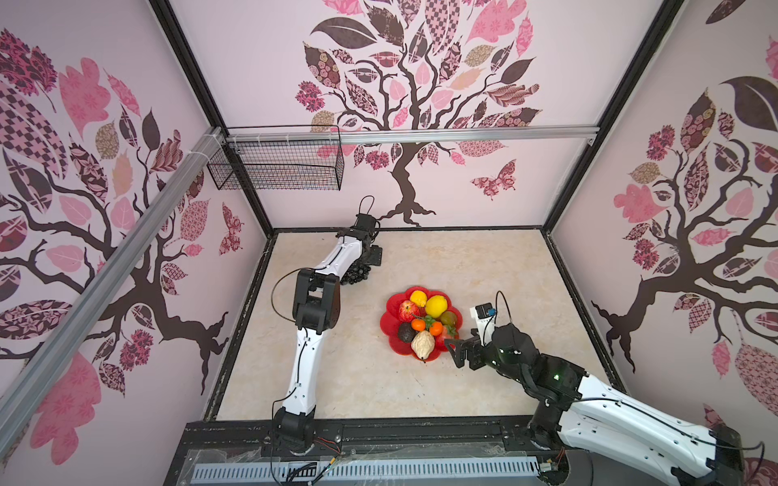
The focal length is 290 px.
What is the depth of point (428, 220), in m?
1.239
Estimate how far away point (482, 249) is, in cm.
117.3
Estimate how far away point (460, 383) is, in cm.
84.8
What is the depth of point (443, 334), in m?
0.870
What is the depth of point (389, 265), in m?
1.125
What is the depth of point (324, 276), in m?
0.658
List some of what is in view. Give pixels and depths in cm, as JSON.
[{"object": "red flower-shaped bowl", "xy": [390, 322], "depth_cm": 93.7}, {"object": "red strawberry", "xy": [449, 332], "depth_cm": 87.4}, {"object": "yellow lemon", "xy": [436, 305], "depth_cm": 93.2}, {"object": "brown green fig", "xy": [448, 318], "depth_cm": 90.8}, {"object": "cream white pear", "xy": [423, 343], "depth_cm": 84.9}, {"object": "dark avocado", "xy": [406, 331], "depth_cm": 86.8}]
